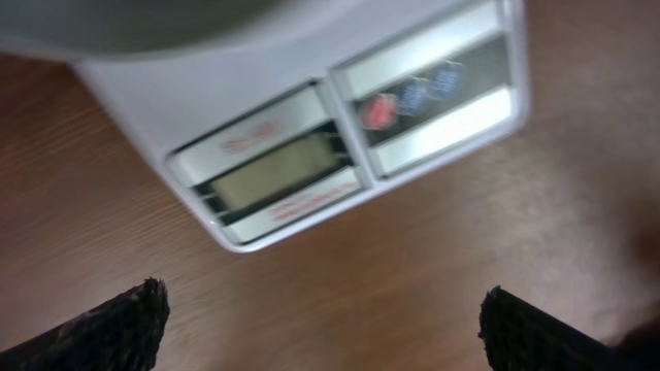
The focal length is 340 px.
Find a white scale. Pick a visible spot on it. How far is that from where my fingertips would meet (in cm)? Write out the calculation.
Where the fingertips would meet: at (327, 304), depth ≈ 9.5 cm
White scale: at (283, 125), depth ≈ 13.2 cm
Ahead = object depth - fingertip depth = 13.2 - 9.5 = 3.7 cm
Right of the fingertips ≈ -1.8 cm
Down from the fingertips ≈ -5.8 cm
Straight-line distance = √(ahead² + right² + down²) = √(3.7² + (-1.8)² + (-5.8)²) = 7.1 cm
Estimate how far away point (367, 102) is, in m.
0.133
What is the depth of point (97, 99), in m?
0.139
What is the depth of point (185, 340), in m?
0.198
